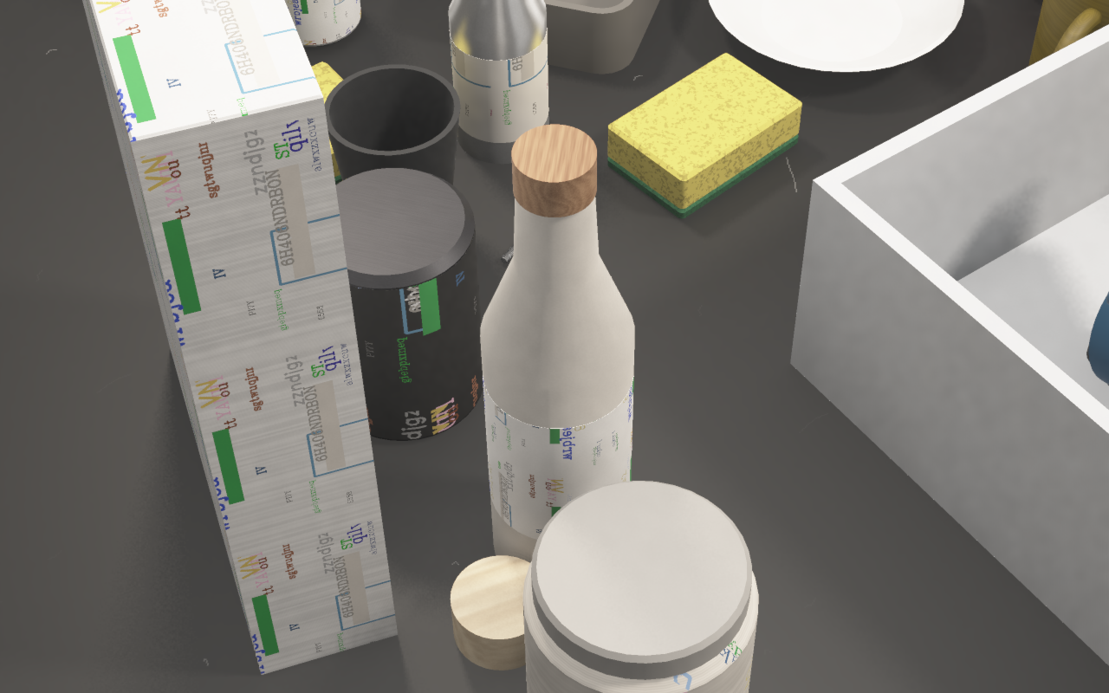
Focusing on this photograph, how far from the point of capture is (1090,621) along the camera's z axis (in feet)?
2.546

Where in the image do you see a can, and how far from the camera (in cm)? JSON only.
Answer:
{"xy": [412, 300], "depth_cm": 79.1}

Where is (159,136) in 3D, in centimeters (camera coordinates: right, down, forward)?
(-11.8, -6.3, 56.0)

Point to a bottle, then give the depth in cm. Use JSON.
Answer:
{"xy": [554, 347], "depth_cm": 69.4}

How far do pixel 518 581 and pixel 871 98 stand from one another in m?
0.383

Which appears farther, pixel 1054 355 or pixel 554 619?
pixel 1054 355

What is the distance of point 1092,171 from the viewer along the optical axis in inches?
36.86

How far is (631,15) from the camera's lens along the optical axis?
1.017 m

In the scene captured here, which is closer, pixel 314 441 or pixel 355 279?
pixel 314 441

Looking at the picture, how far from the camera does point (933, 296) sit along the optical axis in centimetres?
76.6

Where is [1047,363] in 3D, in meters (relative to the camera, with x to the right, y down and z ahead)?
(0.193, 0.007, 0.732)

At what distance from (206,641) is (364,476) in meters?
0.136

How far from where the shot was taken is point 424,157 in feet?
2.896

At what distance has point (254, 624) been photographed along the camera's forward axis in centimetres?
75.4

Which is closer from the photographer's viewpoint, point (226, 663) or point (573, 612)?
point (573, 612)

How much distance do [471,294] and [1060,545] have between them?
27.1 centimetres

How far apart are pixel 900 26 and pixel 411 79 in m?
0.302

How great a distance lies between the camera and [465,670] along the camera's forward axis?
30.78 inches

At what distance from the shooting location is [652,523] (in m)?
0.701
